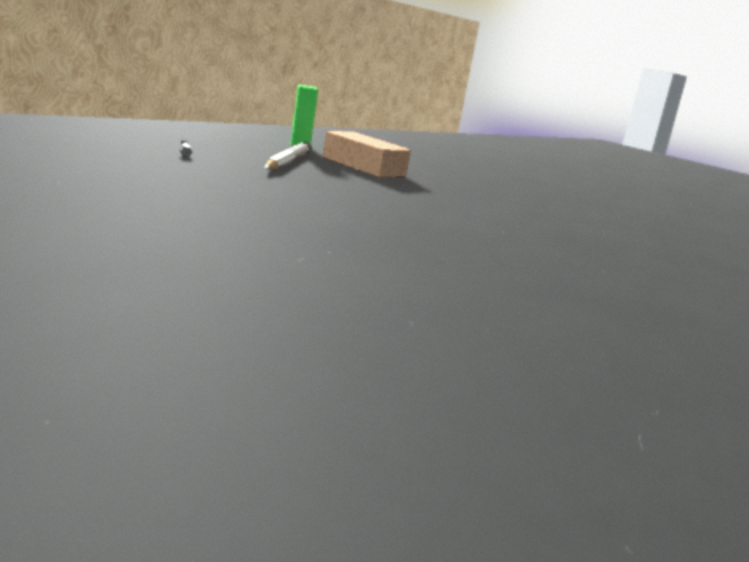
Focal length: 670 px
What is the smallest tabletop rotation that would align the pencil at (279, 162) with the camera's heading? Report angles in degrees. 5
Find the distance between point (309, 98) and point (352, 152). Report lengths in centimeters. 7.8
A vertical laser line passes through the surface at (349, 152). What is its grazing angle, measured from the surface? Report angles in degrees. 0
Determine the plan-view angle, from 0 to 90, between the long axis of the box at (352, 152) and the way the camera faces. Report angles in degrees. 47
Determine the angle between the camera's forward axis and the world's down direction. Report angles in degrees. 70
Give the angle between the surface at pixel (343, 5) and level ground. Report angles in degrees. 90
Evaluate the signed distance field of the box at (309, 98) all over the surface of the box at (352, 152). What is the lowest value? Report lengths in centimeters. 3.2
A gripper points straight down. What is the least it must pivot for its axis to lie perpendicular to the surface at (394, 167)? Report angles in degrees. 89
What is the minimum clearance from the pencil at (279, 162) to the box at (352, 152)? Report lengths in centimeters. 1.1
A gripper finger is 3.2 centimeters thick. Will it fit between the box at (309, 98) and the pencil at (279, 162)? Nope
